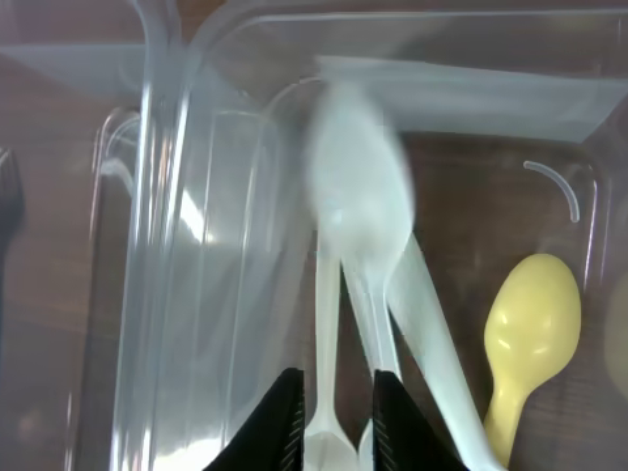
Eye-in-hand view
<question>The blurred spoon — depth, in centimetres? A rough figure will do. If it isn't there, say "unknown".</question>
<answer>about 18 centimetres</answer>
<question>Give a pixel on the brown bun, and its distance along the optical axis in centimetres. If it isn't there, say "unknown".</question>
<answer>unknown</answer>
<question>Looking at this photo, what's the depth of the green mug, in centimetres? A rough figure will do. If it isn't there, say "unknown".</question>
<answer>unknown</answer>
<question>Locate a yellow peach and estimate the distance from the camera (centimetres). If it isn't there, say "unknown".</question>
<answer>unknown</answer>
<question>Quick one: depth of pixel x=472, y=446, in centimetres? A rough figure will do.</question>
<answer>about 16 centimetres</answer>
